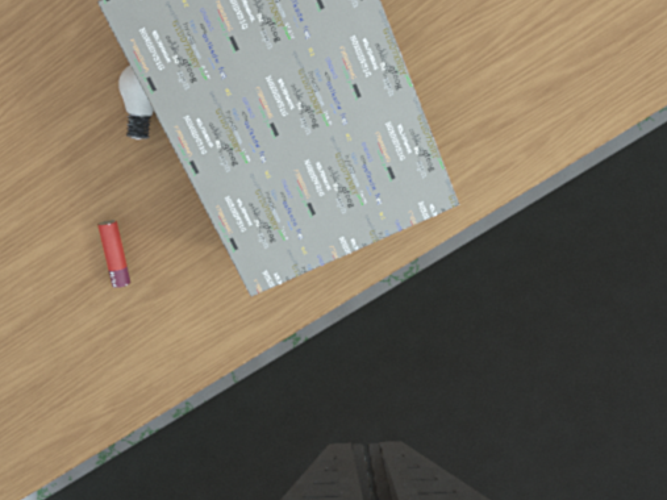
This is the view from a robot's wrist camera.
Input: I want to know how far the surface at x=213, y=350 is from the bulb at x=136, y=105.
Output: 20.3 centimeters.
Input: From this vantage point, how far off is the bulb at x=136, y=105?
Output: 44.4 centimeters.
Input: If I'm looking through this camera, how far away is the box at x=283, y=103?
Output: 38.8 centimeters.
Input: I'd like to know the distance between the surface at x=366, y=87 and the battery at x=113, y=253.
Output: 22.9 centimeters.
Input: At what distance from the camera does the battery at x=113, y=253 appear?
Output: 48.6 centimeters.
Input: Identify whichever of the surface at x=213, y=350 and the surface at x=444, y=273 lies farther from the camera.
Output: The surface at x=444, y=273.
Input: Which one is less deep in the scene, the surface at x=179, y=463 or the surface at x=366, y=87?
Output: The surface at x=366, y=87.
